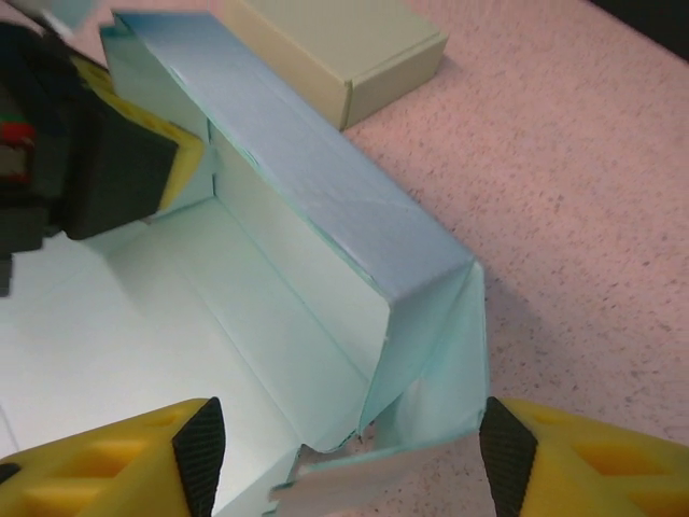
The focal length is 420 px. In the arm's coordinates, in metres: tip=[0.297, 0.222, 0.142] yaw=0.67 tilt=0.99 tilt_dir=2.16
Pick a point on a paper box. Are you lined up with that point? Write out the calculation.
Paper box: at (303, 296)
Spot straight below the gripper: (318, 466)
Offset right in the picture ≈ -0.012 m
Offset up in the picture ≈ 0.083 m
Picture right, in the arm's axes = (cos(yaw), sin(yaw)) = (cos(0.67), sin(0.67)) = (0.784, 0.621)
Picture up, in the arm's axes = (-sin(yaw), cos(yaw)) = (-0.621, 0.784)
Move = offset right × picture right + offset up × picture up = -0.012 × (0.784, 0.621) + 0.083 × (-0.621, 0.784) = (-0.061, 0.058) m
New position = tip + move = (0.297, 0.222) + (-0.061, 0.058) = (0.236, 0.280) m
Length of the move = √((-0.061)² + 0.058²) = 0.084 m
Lined up (within 0.02 m)? 0.084 ≥ 0.02, so no
